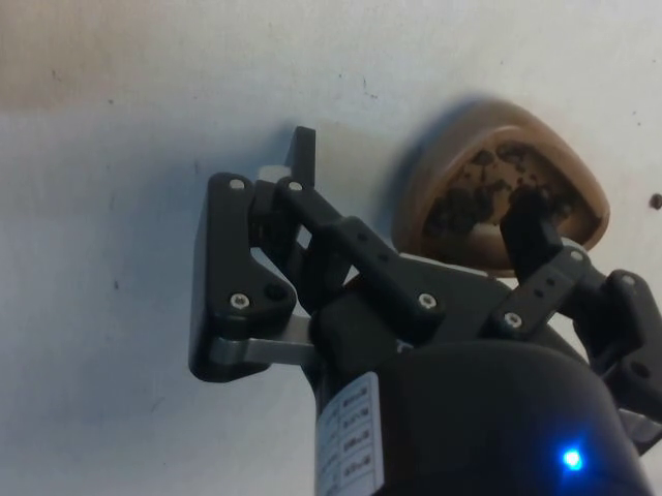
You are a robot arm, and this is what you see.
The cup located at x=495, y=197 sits twenty-seven centimetres from the camera.
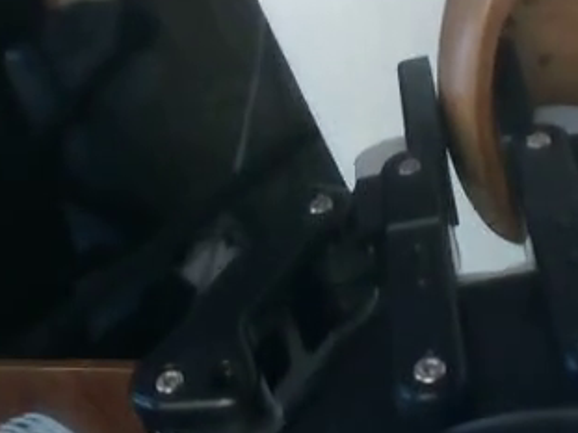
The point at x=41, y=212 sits one hundred seventy-one centimetres from the camera.
